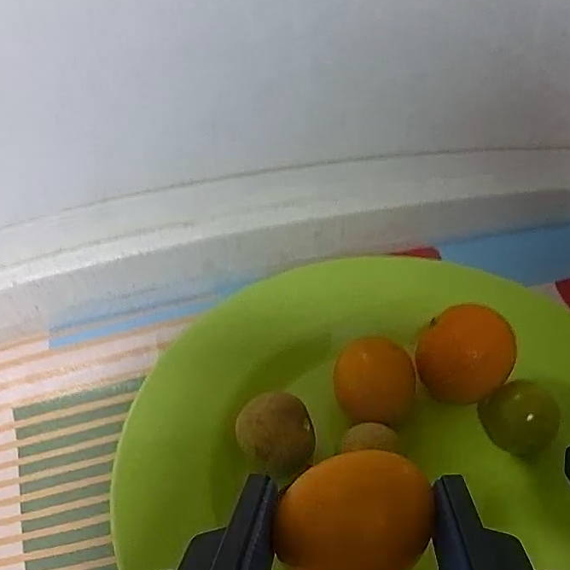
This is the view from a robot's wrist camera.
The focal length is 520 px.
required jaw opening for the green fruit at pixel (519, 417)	2.8 centimeters
